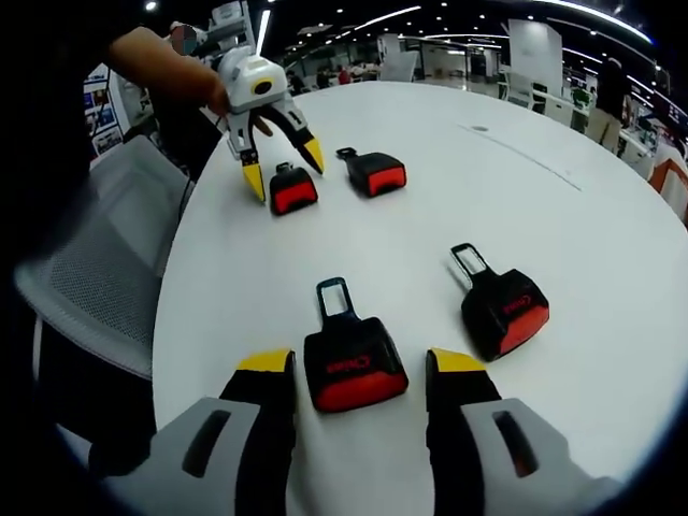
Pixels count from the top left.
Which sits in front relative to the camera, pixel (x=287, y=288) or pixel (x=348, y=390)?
pixel (x=348, y=390)
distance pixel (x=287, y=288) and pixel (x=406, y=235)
10.9cm
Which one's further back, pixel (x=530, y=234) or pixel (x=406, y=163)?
pixel (x=406, y=163)
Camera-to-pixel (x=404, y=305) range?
14.6cm
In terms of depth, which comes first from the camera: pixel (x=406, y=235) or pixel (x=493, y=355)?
pixel (x=493, y=355)
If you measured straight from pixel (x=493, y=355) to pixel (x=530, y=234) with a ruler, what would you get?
13.7cm
